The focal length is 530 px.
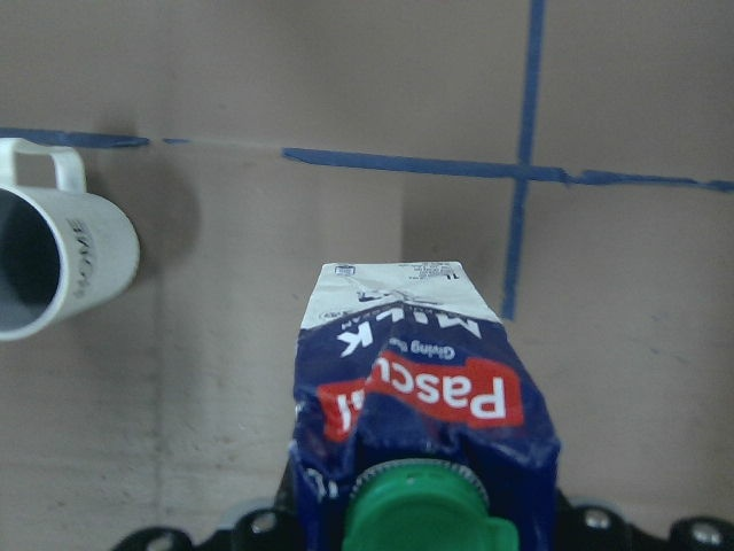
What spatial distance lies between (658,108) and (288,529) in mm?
361

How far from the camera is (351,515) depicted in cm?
10.7

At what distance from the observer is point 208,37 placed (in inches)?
13.88

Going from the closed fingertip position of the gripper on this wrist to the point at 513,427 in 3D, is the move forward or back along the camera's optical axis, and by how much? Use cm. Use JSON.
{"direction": "back", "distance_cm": 4.1}

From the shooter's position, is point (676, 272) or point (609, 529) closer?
point (609, 529)

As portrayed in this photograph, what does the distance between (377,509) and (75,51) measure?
37.5cm

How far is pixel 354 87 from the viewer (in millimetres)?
356

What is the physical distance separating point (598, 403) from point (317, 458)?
330mm

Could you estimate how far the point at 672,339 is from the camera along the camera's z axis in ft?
1.24

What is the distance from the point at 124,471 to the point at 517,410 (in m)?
0.37

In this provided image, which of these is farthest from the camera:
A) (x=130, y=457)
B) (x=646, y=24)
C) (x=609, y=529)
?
(x=130, y=457)

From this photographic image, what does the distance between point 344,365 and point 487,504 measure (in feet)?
0.17

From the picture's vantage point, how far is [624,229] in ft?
1.21

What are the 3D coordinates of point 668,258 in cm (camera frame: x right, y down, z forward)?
(20.9, -1.3, 37.1)

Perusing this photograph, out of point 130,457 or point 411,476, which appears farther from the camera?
point 130,457

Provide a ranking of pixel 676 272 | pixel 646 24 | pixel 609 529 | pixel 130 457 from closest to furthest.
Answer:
pixel 609 529 → pixel 646 24 → pixel 676 272 → pixel 130 457

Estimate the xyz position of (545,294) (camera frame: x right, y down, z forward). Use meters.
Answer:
(0.125, 0.012, 0.375)

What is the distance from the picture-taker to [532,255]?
37.2cm

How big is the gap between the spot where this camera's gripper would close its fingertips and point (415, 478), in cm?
5.5

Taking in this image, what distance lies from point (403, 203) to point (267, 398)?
0.17 metres

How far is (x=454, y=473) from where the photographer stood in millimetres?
111

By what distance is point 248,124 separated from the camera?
1.184 ft

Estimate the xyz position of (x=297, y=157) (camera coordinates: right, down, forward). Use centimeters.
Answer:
(-4.8, -8.2, 36.4)

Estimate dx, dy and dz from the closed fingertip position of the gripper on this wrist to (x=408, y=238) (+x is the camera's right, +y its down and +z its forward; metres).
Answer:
(0.016, -0.085, 0.211)

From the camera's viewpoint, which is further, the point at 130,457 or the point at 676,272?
the point at 130,457

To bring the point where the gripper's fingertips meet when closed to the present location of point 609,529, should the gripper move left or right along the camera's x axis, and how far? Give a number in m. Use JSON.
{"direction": "right", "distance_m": 0.036}

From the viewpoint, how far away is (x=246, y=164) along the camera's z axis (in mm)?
365
